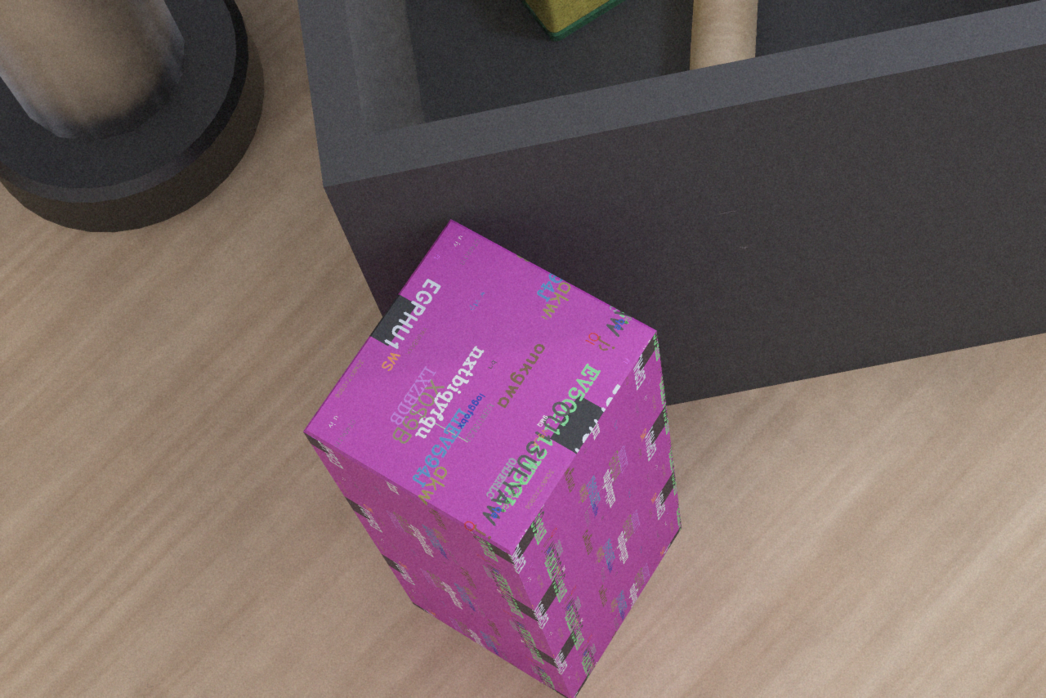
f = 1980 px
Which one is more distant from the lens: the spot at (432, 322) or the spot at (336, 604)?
The spot at (336, 604)
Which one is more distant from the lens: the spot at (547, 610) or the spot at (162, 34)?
The spot at (162, 34)
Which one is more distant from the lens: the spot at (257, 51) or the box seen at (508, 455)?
The spot at (257, 51)
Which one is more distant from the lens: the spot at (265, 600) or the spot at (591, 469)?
The spot at (265, 600)
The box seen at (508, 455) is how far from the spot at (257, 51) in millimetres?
330mm
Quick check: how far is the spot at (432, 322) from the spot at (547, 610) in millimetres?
102mm
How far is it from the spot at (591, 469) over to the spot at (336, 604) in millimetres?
197mm
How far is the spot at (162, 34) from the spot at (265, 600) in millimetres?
216mm
